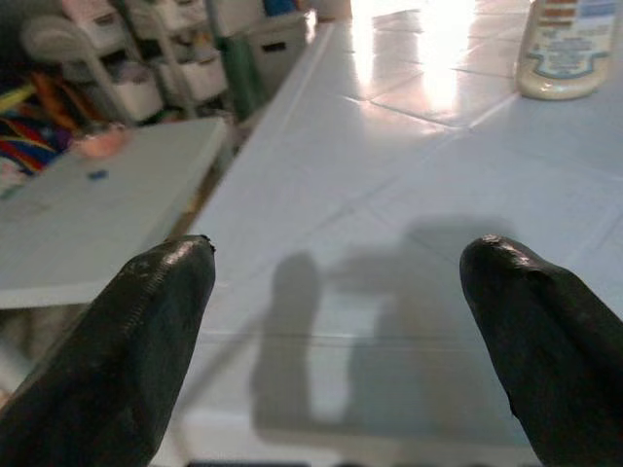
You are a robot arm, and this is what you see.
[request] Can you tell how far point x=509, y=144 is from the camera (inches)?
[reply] I'd estimate 9.8 in.
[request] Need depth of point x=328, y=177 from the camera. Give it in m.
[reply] I'd estimate 0.256 m.
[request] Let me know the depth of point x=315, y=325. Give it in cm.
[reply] Close to 16.2 cm.
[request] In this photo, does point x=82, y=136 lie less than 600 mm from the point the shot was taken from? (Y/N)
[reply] N
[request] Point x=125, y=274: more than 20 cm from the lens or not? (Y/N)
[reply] N
